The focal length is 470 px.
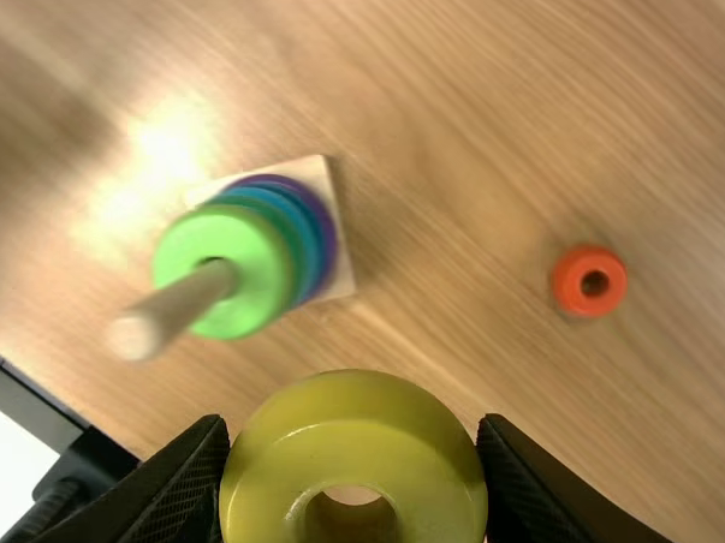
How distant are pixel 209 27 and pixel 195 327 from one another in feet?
0.614

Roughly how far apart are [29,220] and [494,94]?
0.296 meters

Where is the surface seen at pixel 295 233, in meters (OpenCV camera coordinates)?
(-0.029, -0.016, 0.197)

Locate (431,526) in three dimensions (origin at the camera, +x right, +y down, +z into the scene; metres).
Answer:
(0.011, 0.043, 0.077)

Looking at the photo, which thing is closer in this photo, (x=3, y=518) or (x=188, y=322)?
(x=188, y=322)

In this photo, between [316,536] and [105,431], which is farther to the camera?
[105,431]

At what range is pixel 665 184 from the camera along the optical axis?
0.285 m

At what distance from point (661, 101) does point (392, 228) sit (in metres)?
0.174

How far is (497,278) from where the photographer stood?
0.297 metres

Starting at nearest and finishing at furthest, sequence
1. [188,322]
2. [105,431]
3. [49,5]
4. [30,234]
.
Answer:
[188,322] < [49,5] < [30,234] < [105,431]

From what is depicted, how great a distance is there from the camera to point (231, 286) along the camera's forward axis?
165mm

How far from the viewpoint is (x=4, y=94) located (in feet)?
0.890

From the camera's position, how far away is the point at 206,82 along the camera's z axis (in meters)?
0.271

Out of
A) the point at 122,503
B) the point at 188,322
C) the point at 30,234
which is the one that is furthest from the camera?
the point at 30,234

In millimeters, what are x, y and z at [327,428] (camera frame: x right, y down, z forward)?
(-6, 25, 75)

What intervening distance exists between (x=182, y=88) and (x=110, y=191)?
0.256ft

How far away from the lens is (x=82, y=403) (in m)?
0.310

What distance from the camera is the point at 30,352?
30.3cm

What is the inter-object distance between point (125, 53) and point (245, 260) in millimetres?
184

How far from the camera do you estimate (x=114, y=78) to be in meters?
0.270

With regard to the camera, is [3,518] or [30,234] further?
[3,518]

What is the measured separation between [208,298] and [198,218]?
0.129 feet

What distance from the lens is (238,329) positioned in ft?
0.579
